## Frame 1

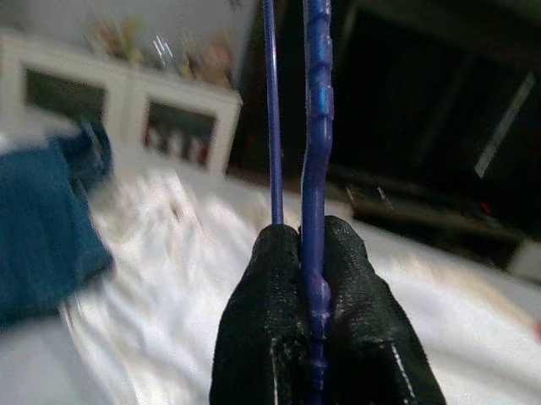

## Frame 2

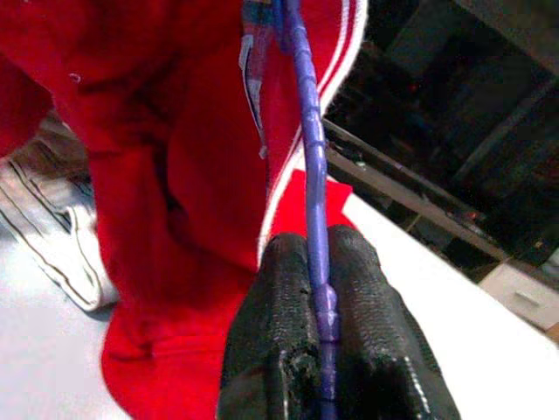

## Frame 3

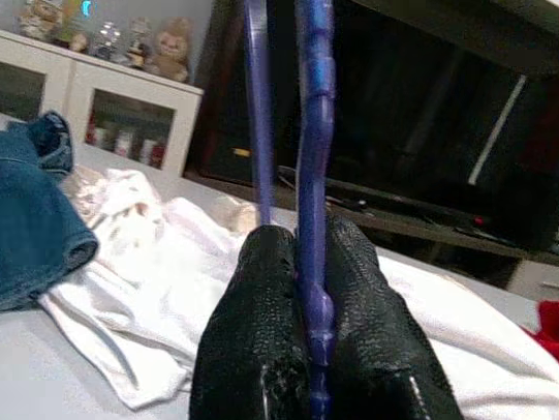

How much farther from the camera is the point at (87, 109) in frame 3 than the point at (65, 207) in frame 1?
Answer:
87.3 cm.
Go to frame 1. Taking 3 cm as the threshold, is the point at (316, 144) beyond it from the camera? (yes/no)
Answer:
Yes.
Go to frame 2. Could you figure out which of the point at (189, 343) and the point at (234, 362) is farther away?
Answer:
The point at (189, 343).
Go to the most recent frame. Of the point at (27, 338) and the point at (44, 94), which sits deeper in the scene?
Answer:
The point at (44, 94).
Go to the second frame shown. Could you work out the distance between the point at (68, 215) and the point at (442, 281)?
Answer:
51.0 cm.
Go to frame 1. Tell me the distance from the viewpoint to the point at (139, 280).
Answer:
29.1 cm.
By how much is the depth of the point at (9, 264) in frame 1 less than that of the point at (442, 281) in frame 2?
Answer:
27.9 cm.
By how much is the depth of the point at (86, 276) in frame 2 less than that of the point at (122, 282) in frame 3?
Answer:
10.0 cm.
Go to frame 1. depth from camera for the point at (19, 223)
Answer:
27.4 cm.
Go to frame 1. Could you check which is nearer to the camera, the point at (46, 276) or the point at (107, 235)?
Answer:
The point at (46, 276).
